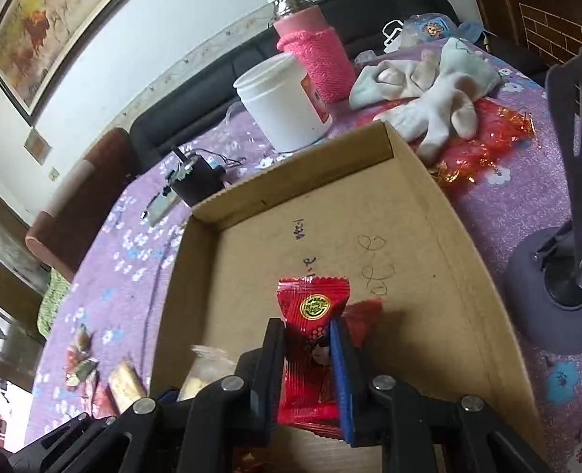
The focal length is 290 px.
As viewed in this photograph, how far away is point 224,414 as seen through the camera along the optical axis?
63mm

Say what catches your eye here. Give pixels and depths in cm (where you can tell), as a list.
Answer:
- grey stand (579, 264)
- shallow cardboard box (466, 264): 12.7 cm
- red snack packet (310, 339): 11.7 cm

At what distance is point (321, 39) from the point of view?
0.32 metres

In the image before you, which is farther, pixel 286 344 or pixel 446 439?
pixel 286 344

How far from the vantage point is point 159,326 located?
20.0 centimetres

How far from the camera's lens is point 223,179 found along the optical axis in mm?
394

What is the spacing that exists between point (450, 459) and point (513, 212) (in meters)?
0.16

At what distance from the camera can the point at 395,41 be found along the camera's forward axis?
3.112ft

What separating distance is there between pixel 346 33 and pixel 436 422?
55.34 inches

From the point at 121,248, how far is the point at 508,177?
567 mm

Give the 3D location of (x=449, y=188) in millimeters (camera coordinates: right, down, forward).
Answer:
(115, -36, 189)

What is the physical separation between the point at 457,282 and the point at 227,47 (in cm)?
166.1

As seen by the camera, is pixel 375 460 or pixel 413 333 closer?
pixel 375 460

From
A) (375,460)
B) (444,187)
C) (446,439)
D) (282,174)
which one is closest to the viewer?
(446,439)

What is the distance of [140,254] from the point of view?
40.4 cm

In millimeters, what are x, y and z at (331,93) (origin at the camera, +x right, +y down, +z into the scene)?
(53, -200, 369)

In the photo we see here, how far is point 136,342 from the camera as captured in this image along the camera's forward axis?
0.27 meters

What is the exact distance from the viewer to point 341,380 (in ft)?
0.26
